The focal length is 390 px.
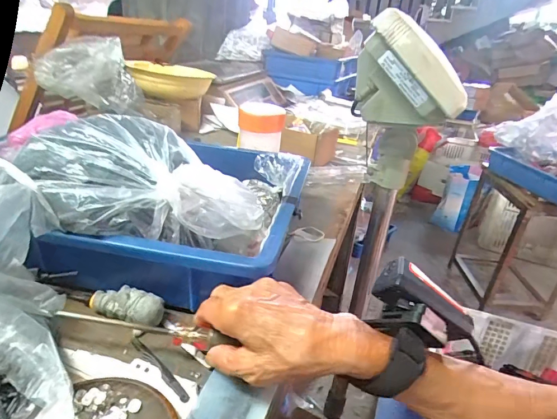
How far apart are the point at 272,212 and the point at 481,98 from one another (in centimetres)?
250.3

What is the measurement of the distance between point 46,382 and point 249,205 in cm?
20.6

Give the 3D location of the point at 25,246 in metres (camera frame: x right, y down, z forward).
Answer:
(-0.215, 0.032, 0.327)

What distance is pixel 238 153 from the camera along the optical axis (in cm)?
56.6

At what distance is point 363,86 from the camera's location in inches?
21.19

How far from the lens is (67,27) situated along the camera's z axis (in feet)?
2.538

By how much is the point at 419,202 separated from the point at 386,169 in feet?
5.355

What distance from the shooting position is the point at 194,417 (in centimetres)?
26.8

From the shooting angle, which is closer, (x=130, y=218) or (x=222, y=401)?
(x=222, y=401)

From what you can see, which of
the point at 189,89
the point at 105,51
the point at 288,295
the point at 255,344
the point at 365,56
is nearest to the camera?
the point at 255,344

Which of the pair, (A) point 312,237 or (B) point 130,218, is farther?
(A) point 312,237

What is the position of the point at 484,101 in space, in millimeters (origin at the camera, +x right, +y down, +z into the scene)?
(1329, -700, 2492)

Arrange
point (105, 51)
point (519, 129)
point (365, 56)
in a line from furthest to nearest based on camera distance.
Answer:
point (519, 129) → point (105, 51) → point (365, 56)

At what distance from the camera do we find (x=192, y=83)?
0.818m

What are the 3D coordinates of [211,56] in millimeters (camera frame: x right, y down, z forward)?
(-240, -546, 1381)

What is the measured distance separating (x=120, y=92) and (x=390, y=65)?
0.481 m

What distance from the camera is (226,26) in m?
1.415

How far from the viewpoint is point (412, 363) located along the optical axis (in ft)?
0.852

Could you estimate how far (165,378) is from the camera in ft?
0.990

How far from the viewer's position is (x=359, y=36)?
1527 mm

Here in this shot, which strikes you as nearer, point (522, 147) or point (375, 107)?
point (375, 107)

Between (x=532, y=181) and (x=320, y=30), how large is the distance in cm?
111.4

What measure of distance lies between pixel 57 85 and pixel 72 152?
387 mm
